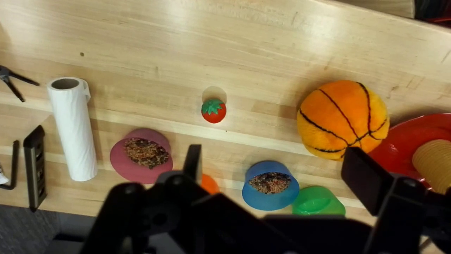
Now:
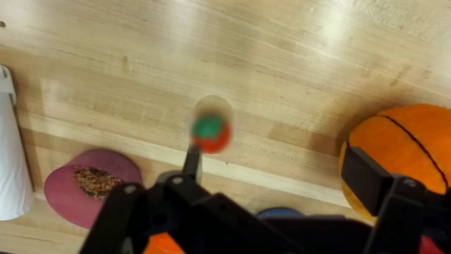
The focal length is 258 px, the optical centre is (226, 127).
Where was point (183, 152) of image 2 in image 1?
[196, 126]
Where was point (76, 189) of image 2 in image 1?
[127, 158]
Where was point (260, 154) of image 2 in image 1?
[248, 123]
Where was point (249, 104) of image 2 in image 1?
[236, 89]
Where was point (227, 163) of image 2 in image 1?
[226, 131]
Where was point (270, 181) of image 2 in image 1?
[257, 141]
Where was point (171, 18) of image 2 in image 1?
[183, 41]
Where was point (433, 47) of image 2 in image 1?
[345, 45]
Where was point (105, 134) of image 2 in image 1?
[144, 118]
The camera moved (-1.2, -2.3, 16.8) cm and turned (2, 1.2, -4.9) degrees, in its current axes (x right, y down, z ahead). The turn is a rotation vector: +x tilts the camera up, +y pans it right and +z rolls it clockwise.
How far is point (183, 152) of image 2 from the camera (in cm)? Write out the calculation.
Same point in image 1: (196, 126)
Lens distortion: small
With the camera's turn undone = (196, 126) rotated by (-2, -1.2, 4.9) degrees = (190, 132)
Shift in y = 132 - 152 = -20 px
Pixels from centre = 132 - 127 = 5 px
Depth = (focal length * move down - pixels from centre * move ahead) / shift = (258 * (-2.3) - 5 * 16.8) / (-20) = (-593.4 - 84) / (-20) = -677.4 / (-20) = 33.9 cm
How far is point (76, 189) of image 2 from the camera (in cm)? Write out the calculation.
Same point in image 1: (127, 158)
Lens distortion: small
With the camera's turn undone = (127, 158) rotated by (-2, -1.2, 4.9) degrees = (118, 159)
Shift in x = 118 - 76 = 42 px
Pixels from centre = 118 - 226 = -108 px
Depth = (focal length * move right - pixels from centre * move ahead) / shift = (258 * (-1.2) - (-108) * 16.8) / 42 = (-309.6 - (-1814.4)) / 42 = 1504.8 / 42 = 35.8 cm
